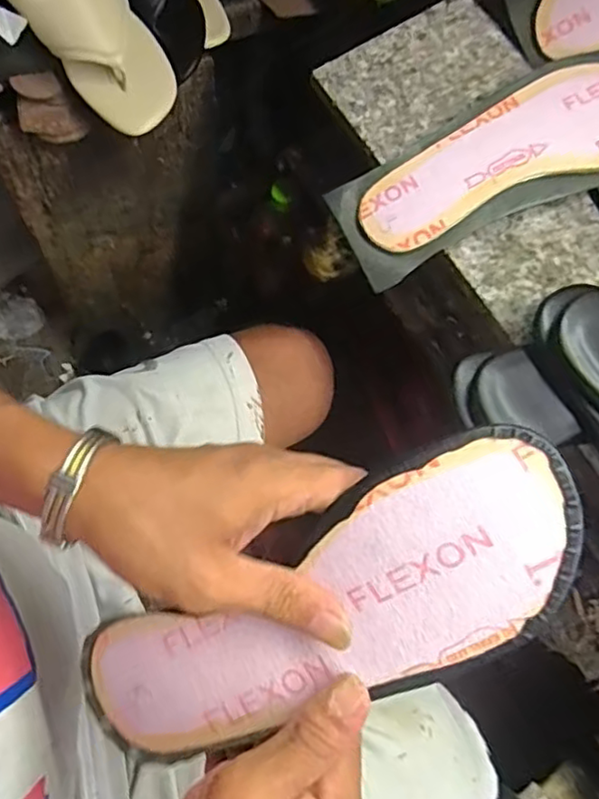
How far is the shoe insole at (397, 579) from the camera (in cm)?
29.5
